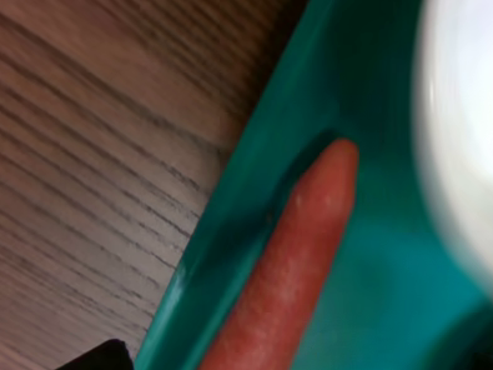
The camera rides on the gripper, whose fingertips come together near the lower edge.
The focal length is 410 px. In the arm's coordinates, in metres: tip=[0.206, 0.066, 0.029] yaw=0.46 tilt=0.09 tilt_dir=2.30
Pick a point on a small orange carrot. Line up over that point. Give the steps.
Small orange carrot: pixel (273, 304)
Spot straight below the gripper: (299, 315)
Gap right in the image: about -0.007 m
Gap up in the image: about 0.004 m
Image right, in the arm's axes = (cos(yaw), sin(yaw)) = (cos(0.46), sin(0.46)) = (0.896, 0.444)
Image up, in the arm's axes = (-sin(yaw), cos(yaw)) = (-0.444, 0.896)
Move = gap right * image right + gap up * image up = -0.007 * (0.896, 0.444) + 0.004 * (-0.444, 0.896) = (-0.008, 0.000) m
Target = tip + move = (0.206, 0.066) + (-0.008, 0.000) = (0.198, 0.066) m
Distance to move = sqrt((-0.008)^2 + 0.000^2) = 0.008 m
Lined up to begin with (within 0.02 m)? 0.008 < 0.02, so yes
